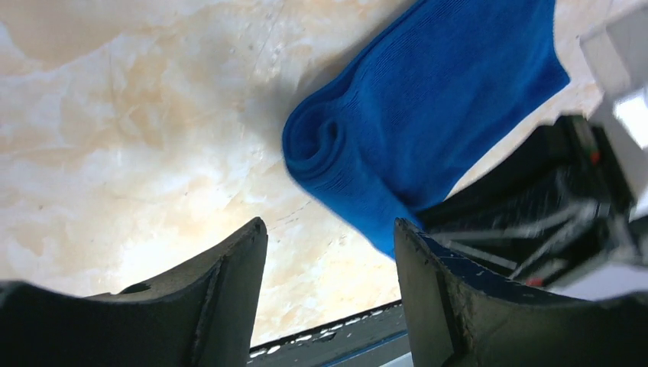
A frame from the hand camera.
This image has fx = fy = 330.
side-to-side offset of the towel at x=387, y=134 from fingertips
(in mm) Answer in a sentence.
Measured left/right from the fingertips, the towel at x=387, y=134 sits 39 millimetres right.
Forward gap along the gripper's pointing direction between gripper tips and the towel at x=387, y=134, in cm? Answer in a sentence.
The remaining forward travel before the fingers are even with the towel at x=387, y=134 is 8.9 centimetres.
